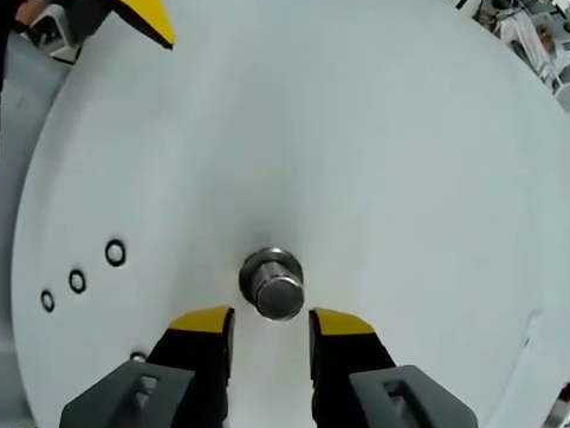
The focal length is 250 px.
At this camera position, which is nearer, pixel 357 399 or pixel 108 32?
pixel 357 399

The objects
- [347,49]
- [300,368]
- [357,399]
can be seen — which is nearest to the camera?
[357,399]

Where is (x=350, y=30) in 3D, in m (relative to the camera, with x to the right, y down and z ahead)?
(0.066, -0.169, 0.182)

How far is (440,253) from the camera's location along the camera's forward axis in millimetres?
166

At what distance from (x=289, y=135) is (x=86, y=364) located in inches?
9.25

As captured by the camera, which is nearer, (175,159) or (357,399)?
(357,399)

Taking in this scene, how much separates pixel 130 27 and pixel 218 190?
7.78 inches

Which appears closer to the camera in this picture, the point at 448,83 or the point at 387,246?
the point at 387,246

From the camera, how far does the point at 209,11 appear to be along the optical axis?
0.169 m

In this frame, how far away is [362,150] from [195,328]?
149 millimetres

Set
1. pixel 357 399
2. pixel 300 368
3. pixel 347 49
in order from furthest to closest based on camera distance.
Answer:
pixel 347 49
pixel 300 368
pixel 357 399

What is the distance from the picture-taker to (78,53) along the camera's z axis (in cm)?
14.9

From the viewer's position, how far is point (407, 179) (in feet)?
0.553

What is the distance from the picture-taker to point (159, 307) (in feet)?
0.453

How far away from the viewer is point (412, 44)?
7.51 inches

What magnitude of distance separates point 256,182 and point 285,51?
11.2 cm

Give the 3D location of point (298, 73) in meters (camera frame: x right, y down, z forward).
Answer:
(0.012, -0.105, 0.168)

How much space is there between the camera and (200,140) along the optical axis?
154 millimetres

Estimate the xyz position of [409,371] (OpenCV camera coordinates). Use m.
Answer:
(0.038, 0.047, 0.057)

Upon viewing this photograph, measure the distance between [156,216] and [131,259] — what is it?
34 mm

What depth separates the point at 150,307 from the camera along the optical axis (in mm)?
137

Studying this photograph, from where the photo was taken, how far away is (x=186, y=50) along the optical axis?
161 millimetres

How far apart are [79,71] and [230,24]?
152mm
